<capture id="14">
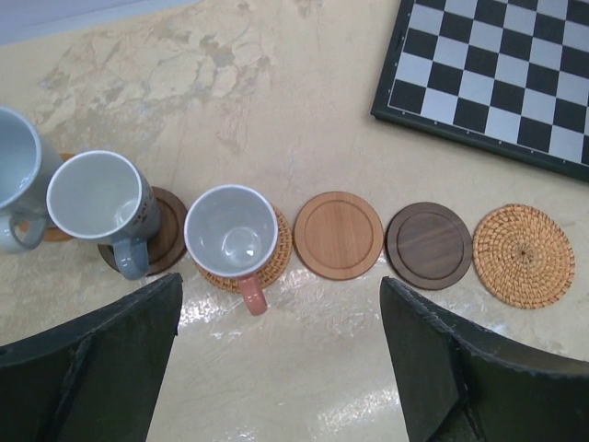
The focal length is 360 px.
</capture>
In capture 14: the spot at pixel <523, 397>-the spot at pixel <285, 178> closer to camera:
the spot at pixel <523, 397>
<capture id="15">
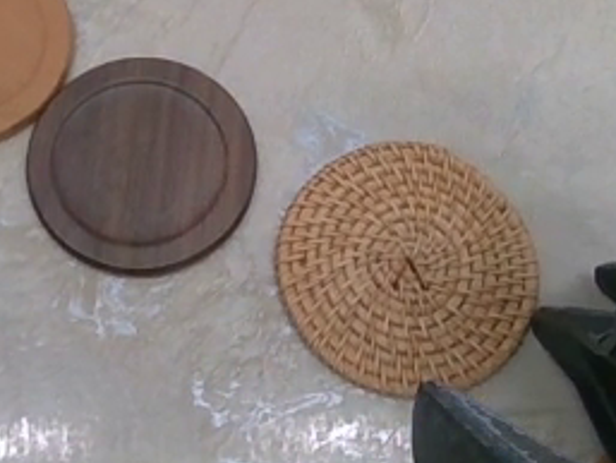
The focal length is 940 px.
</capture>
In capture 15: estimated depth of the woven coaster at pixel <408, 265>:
359 millimeters
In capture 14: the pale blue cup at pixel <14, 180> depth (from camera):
312 millimeters
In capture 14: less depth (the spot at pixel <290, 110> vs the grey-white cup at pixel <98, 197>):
the grey-white cup at pixel <98, 197>
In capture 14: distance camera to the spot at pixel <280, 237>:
352 millimeters
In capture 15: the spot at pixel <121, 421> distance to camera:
336 millimeters
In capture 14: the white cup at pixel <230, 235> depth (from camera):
342 millimeters
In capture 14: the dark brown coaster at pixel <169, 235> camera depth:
346 millimeters
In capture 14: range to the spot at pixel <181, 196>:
363 millimeters
